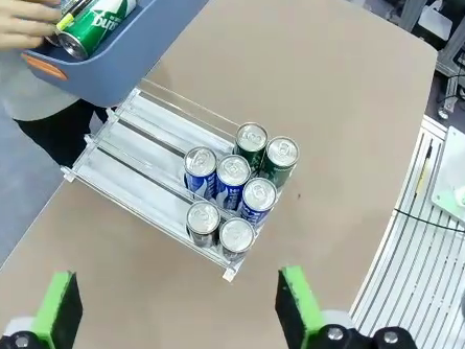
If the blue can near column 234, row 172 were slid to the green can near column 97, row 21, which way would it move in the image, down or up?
up
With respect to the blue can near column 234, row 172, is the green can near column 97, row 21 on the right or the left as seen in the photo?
left
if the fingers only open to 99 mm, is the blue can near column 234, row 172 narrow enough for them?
yes
